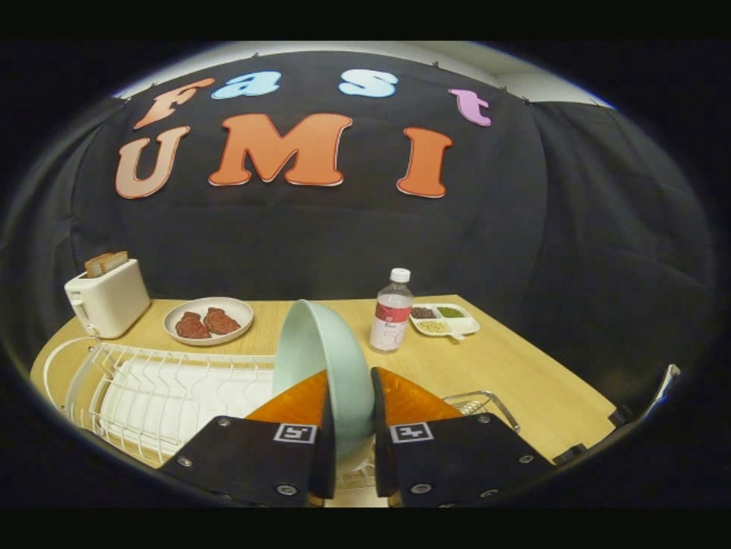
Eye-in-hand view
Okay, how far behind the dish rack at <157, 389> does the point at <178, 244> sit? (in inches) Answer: 11.8
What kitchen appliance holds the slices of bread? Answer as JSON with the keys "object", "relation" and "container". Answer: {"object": "bread", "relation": "in", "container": "toaster"}
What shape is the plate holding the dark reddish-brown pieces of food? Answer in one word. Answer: Round
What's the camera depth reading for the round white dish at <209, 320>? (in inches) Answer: 16.7
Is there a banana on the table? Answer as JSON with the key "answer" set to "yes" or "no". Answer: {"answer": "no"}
